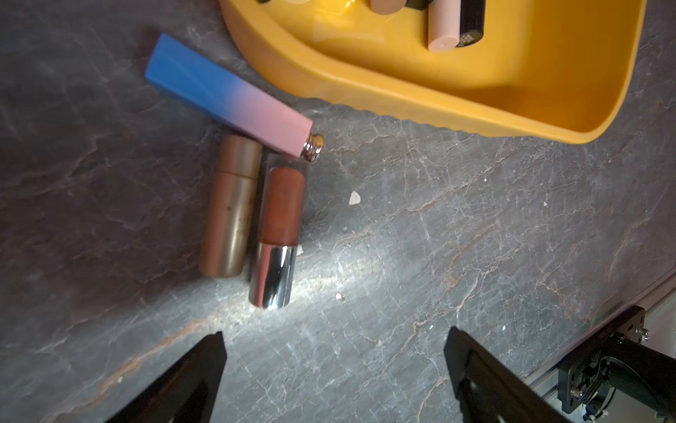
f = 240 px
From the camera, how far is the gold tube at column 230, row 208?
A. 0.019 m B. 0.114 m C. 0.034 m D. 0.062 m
B
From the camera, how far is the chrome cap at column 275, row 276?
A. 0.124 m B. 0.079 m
A
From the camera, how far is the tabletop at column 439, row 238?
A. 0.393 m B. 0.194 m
B
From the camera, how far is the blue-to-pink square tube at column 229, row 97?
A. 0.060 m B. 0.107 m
B
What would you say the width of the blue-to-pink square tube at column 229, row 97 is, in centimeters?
2.0 cm.
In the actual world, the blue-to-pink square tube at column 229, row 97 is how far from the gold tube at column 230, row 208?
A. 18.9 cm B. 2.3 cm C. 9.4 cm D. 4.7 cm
D
